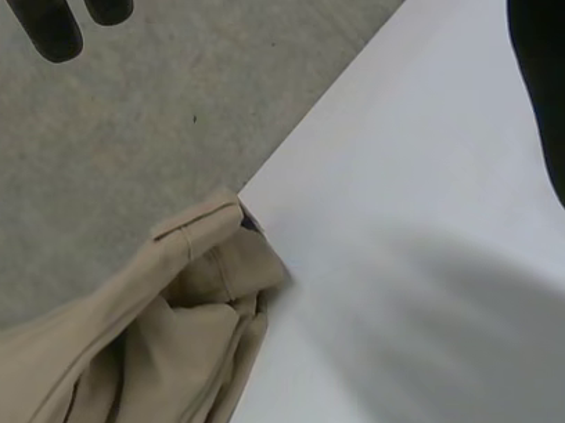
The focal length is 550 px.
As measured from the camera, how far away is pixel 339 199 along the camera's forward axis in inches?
16.72

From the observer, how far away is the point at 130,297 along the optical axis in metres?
0.29

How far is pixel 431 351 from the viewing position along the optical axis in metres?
0.25

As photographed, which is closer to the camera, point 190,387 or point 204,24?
point 190,387

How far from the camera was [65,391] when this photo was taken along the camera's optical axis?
265 mm

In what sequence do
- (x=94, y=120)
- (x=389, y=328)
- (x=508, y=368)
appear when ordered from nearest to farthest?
(x=508, y=368) < (x=389, y=328) < (x=94, y=120)

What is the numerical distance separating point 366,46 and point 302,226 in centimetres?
31.6

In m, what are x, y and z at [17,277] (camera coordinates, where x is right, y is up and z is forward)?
(-0.313, -0.078, 0.636)

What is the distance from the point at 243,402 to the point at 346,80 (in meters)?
0.41

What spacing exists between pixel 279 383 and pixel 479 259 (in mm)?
138

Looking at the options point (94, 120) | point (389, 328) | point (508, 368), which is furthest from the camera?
point (94, 120)

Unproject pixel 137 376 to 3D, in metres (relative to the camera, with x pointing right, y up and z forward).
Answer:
(-0.083, -0.094, 0.314)

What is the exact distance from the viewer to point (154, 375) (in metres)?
0.31

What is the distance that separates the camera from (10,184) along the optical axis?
60.8 centimetres

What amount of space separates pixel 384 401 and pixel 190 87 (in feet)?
1.55

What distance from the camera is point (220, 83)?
2.100ft

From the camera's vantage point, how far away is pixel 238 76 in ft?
2.11

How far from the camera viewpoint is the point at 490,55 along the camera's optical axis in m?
0.39

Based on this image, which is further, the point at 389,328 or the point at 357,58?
the point at 357,58

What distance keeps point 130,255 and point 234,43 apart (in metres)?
0.28

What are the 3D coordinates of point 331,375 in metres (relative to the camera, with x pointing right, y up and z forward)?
(0.026, -0.086, 0.291)

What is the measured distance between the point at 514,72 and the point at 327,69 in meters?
0.35

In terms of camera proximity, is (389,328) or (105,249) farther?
(105,249)
